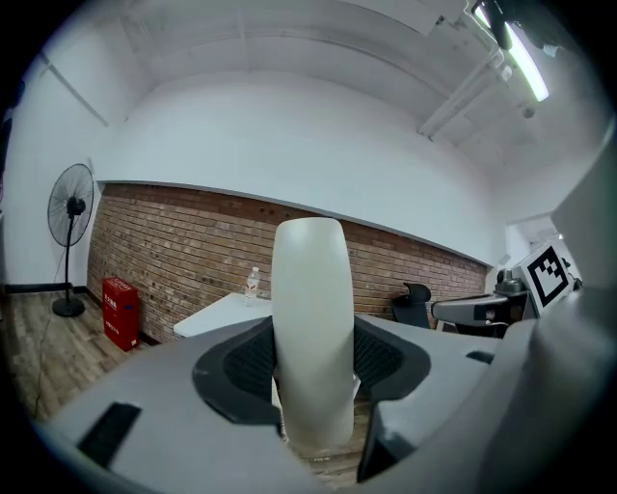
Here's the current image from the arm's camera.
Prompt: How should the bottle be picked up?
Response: Grip its sides gently, keeping it upright.

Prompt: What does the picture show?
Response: A fisheye view of a gripper holding a smooth white rounded object in a room with a brick-lined wall, a standing fan, a red box and a bottle on a white table.

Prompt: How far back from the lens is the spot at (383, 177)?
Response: 106.0 cm

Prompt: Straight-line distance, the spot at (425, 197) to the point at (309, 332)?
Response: 160.7 cm

